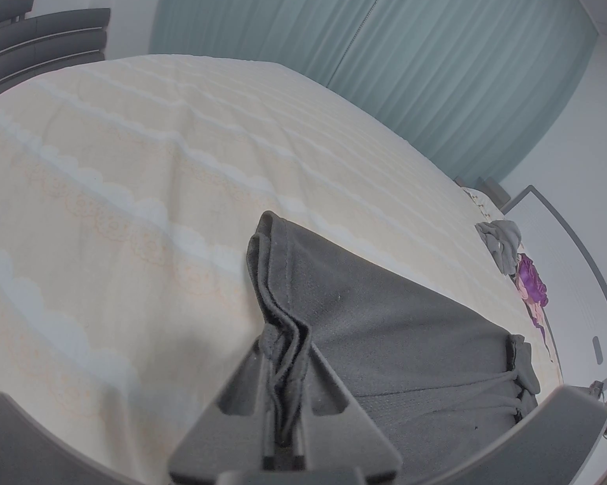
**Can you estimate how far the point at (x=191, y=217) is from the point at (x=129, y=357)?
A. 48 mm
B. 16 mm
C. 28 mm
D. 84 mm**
D

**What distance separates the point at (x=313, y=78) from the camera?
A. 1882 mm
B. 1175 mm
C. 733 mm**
B

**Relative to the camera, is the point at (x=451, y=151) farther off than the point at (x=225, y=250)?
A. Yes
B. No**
A

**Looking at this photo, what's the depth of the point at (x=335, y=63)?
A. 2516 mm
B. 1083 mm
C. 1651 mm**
B

